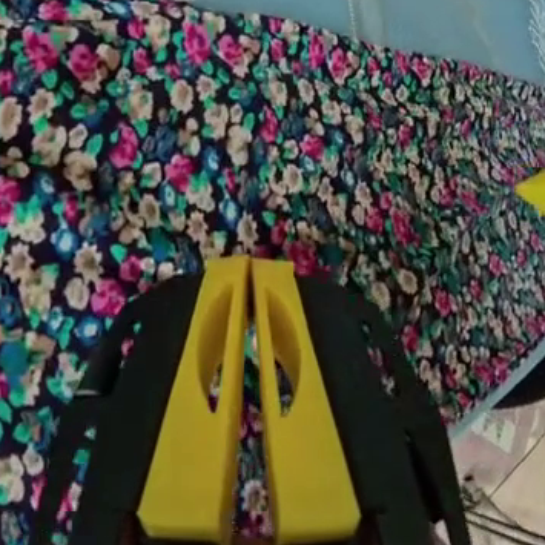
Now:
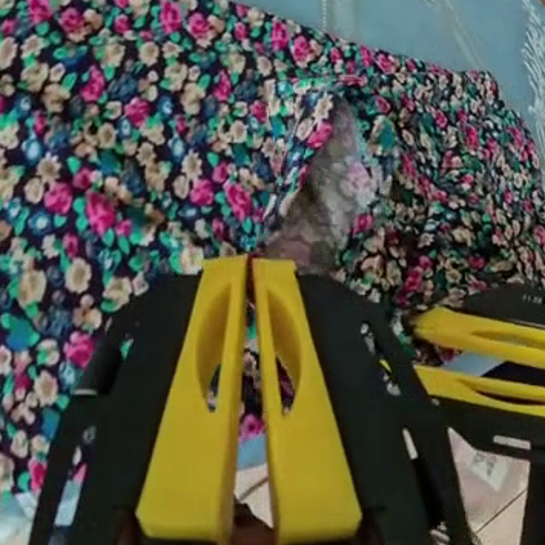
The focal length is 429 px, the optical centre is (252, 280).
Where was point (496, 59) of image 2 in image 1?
[511, 43]
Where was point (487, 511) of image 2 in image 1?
[498, 472]
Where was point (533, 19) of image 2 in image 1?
out of view
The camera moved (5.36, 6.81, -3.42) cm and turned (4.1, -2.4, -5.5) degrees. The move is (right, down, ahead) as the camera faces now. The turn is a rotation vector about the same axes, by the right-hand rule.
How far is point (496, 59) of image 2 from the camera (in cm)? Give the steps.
Same point in image 1: (511, 43)
Lens distortion: too large to triangulate
Depth by eye ≈ 54.9 cm
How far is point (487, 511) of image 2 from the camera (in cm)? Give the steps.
Same point in image 1: (498, 472)
Lens distortion: too large to triangulate
Depth by eye ≈ 148.8 cm
